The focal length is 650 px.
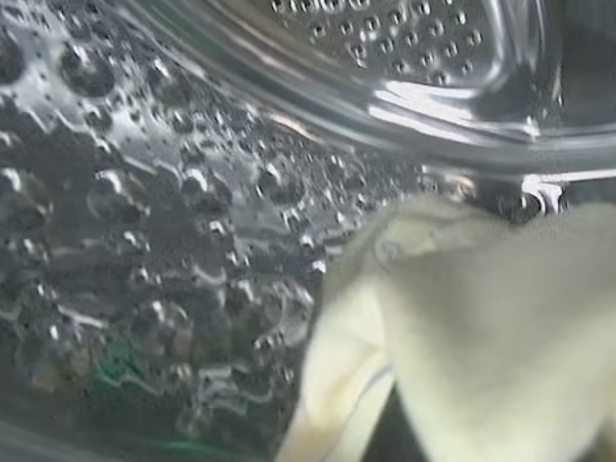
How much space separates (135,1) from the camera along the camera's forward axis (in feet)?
1.119

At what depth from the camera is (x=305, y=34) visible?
0.373 meters

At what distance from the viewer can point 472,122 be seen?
386 millimetres

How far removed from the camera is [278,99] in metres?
0.377

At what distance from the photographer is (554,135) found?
0.371 m

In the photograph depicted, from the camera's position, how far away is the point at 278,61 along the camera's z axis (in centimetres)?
37.7

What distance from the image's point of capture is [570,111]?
35.7 cm

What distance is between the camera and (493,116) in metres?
0.380

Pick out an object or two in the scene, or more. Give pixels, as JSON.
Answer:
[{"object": "pale yellow clothes", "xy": [563, 353]}]
